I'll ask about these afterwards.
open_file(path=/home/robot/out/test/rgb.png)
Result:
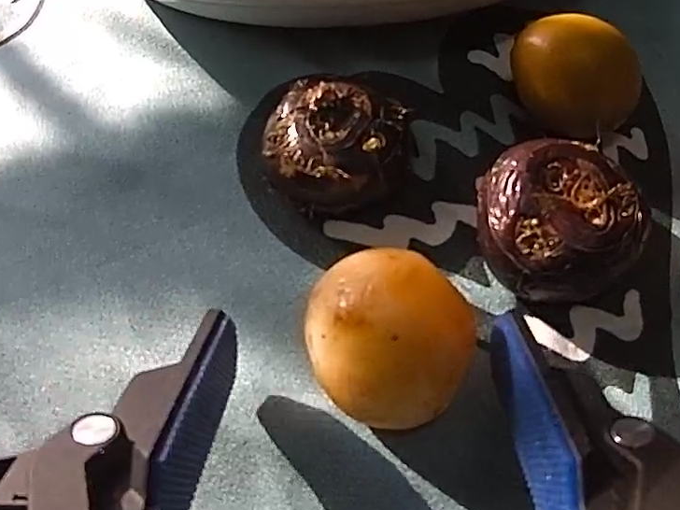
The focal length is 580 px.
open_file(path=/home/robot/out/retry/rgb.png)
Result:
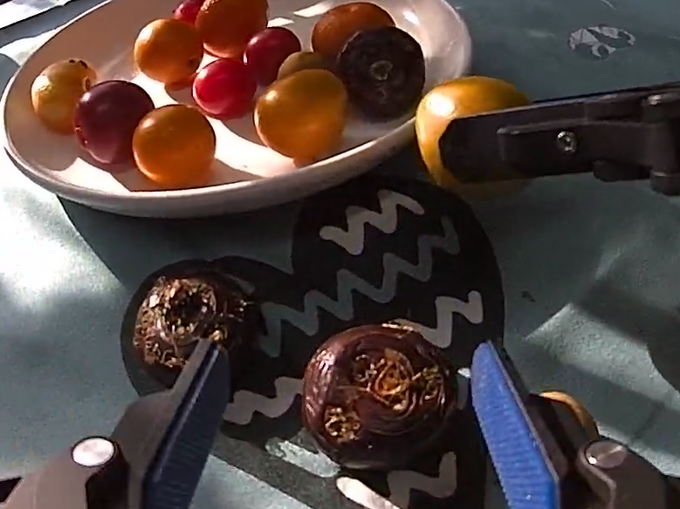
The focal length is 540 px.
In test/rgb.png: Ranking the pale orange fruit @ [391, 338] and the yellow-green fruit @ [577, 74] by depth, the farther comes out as the yellow-green fruit.
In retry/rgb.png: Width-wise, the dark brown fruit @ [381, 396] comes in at 1.8 inches.
